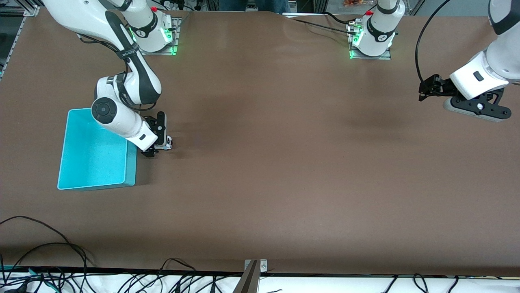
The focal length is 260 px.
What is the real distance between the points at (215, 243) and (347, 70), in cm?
93.3
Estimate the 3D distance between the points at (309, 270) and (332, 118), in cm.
61.0
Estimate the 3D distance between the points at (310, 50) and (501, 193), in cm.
97.8
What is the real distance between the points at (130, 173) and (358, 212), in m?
0.90
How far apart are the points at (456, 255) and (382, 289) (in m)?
0.30
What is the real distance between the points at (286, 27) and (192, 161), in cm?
76.4
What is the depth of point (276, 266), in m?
0.96
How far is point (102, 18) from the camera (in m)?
0.66
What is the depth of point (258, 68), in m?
1.21
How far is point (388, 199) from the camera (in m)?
1.03
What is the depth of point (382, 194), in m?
1.04
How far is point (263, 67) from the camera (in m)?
1.21
